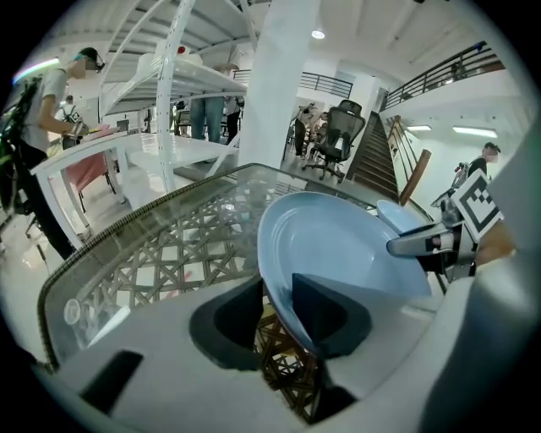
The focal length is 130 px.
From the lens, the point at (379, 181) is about 2.2 m away.
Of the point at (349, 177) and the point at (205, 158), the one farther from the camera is the point at (349, 177).
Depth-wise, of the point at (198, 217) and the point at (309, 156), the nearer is the point at (198, 217).
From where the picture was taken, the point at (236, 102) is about 2.1 m away.
